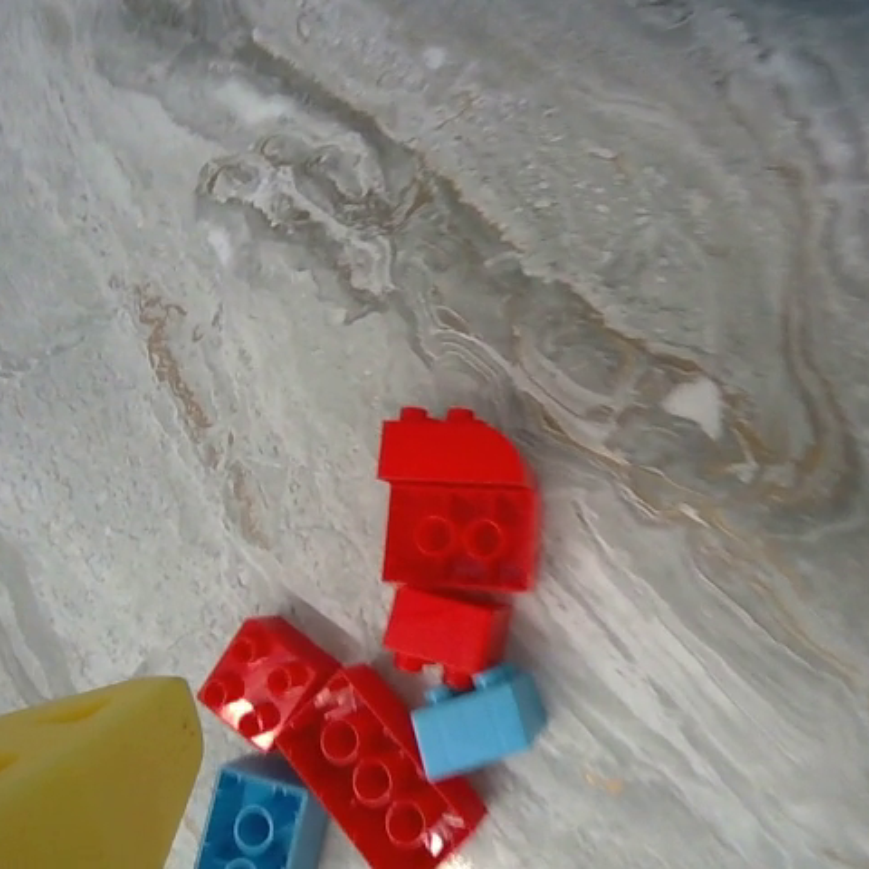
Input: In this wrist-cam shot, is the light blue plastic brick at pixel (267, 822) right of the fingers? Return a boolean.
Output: false
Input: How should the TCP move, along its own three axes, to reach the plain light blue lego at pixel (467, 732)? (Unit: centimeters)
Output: The fingertips will meet the plain light blue lego at pixel (467, 732) after a gripper-frame move of 2.1 cm left, 9.3 cm down and 7.9 cm forward.
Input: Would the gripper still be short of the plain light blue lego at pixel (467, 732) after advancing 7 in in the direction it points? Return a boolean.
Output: false
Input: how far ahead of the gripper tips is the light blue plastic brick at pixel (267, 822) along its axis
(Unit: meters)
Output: 0.081 m forward.
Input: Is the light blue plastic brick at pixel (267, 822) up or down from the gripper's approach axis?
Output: In the gripper frame, pointing straight at the light blue plastic brick at pixel (267, 822) requires the gripper to move down.
